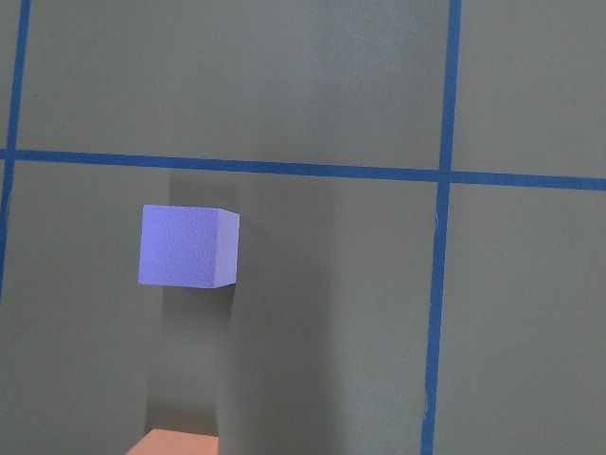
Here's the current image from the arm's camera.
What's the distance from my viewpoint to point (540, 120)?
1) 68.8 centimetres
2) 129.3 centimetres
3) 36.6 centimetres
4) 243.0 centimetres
3
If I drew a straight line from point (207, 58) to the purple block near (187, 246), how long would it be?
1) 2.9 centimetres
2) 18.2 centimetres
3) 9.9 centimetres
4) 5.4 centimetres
2
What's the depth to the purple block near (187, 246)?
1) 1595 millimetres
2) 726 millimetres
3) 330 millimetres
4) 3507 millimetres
3
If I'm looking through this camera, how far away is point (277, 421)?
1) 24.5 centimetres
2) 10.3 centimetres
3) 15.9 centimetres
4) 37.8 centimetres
4
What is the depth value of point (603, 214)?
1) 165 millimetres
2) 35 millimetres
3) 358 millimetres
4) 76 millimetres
3
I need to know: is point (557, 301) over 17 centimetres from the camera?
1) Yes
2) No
1
